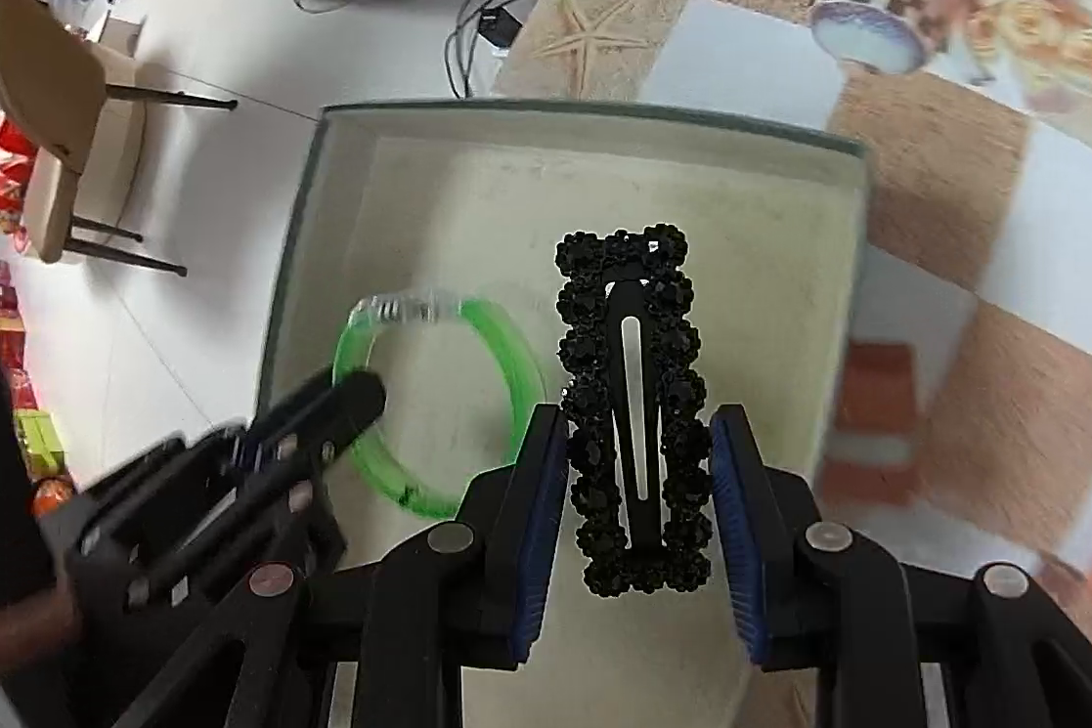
Q: I'd like to know the width of the black beaded hair clip. (Unit: centimeters) Number only.
A: 2.7
